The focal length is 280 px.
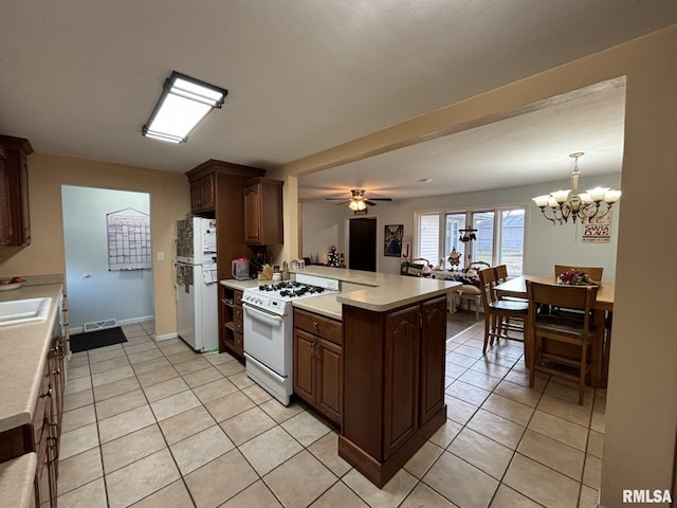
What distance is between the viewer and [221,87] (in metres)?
1.70

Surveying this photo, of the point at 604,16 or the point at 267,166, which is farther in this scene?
the point at 267,166

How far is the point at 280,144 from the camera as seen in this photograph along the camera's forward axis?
2.75 metres

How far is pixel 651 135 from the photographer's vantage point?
1.25m

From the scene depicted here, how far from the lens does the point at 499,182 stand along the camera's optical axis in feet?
15.1

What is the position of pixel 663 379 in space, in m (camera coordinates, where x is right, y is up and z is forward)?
(1.44, -0.55, 1.25)

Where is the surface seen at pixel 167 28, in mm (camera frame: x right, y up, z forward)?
(-732, 968, 1216)

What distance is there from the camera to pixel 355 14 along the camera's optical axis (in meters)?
1.15

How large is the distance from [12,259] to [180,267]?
1505mm

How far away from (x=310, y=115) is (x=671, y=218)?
6.77 ft

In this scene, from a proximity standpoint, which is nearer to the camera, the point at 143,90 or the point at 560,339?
the point at 143,90

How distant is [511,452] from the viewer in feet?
6.09

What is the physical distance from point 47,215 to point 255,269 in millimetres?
2235

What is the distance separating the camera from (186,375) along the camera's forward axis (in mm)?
2875

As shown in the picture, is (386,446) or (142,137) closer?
(386,446)

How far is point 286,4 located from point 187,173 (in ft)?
10.8

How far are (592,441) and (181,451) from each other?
2767mm

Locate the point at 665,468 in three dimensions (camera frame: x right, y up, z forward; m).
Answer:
(1.45, -0.95, 1.26)

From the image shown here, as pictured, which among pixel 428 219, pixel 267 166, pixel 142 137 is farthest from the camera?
pixel 428 219

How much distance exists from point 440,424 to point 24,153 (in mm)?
4461

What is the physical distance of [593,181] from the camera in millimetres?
4207

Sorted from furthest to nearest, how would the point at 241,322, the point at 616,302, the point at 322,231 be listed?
the point at 322,231 → the point at 241,322 → the point at 616,302

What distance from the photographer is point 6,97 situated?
1796 millimetres
